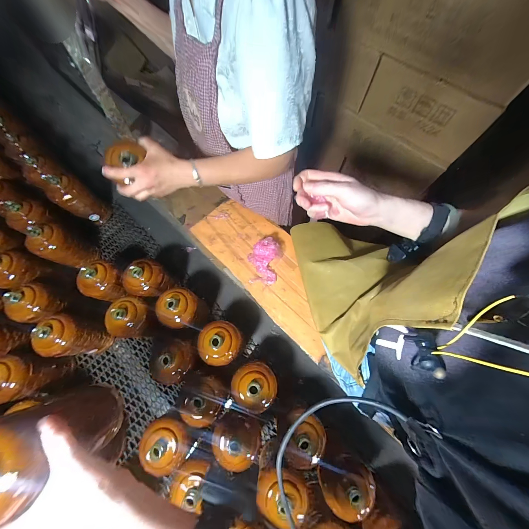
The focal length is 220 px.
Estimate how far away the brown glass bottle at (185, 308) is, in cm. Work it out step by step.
Opposite edges: (154, 308), (208, 308)
Actual size ≈ 13.6 cm
Size in pixels = 208 - 154 = 54 px
Depth = focal length · actual size / size in pixels = 220 · 13.6 / 54 = 55.4 cm
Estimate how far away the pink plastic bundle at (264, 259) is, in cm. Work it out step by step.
Opposite edges: (267, 236), (267, 285)
Actual size ≈ 14.7 cm
Size in pixels = 285 - 236 = 49 px
Depth = focal length · actual size / size in pixels = 220 · 14.7 / 49 = 66.0 cm
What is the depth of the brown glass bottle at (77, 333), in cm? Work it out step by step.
Opposite edges: (31, 345), (113, 337)
Actual size ≈ 20.3 cm
Size in pixels = √((113 - 31)² + (345 - 337)²) = 82 px
Depth = focal length · actual size / size in pixels = 220 · 20.3 / 82 = 54.5 cm
